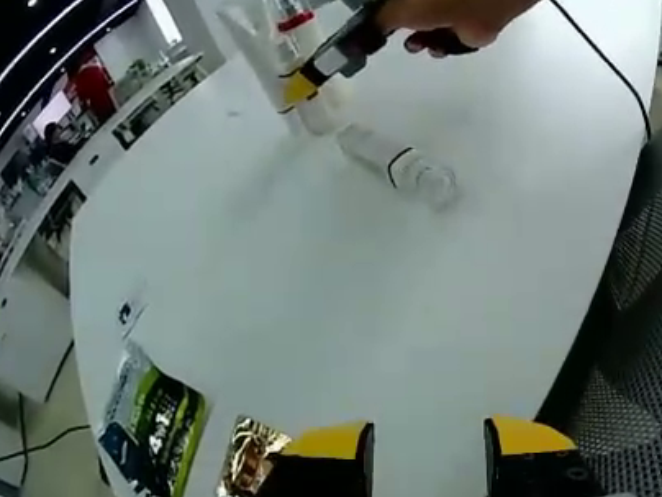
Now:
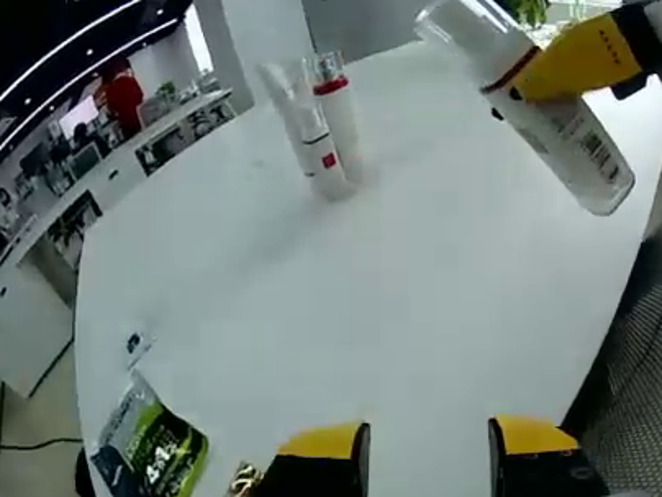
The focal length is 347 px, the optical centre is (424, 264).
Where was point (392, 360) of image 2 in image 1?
[383, 283]
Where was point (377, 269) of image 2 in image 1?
[361, 193]
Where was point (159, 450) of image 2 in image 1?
[159, 416]
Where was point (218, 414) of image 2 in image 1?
[212, 367]
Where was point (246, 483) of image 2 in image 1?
[246, 436]
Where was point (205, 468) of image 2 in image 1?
[204, 427]
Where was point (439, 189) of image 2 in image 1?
[420, 109]
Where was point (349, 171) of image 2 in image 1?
[325, 103]
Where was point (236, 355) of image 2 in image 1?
[225, 303]
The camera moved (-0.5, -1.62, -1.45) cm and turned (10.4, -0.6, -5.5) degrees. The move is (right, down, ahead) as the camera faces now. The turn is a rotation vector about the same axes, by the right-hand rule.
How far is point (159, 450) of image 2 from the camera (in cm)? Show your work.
Same point in image 1: (159, 416)
Lens distortion: too large to triangulate
Depth ~ 18.8 cm
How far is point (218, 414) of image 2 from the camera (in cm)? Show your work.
Same point in image 1: (212, 367)
Lens distortion: too large to triangulate
Depth ~ 21.4 cm
